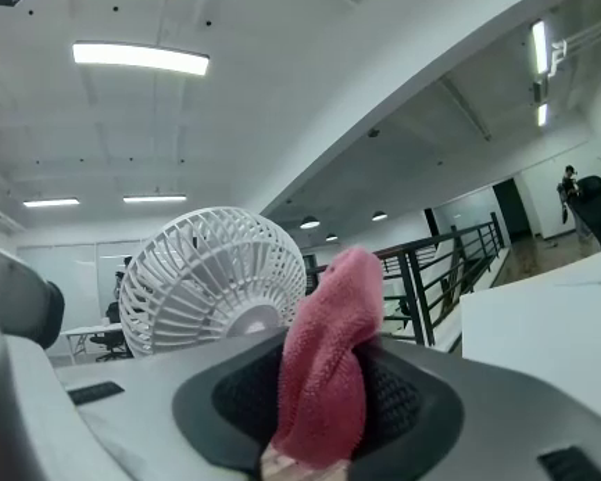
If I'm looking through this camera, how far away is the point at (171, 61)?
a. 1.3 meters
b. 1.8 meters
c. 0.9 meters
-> a.
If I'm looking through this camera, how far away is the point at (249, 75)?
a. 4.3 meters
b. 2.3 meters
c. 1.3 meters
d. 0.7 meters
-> b.
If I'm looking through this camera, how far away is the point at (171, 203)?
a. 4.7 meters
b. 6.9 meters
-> a.
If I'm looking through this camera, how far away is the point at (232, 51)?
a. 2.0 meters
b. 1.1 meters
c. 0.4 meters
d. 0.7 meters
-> a.
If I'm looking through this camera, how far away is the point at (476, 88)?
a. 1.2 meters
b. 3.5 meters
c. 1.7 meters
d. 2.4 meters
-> d.
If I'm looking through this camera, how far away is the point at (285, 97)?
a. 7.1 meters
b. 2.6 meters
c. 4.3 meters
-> b.
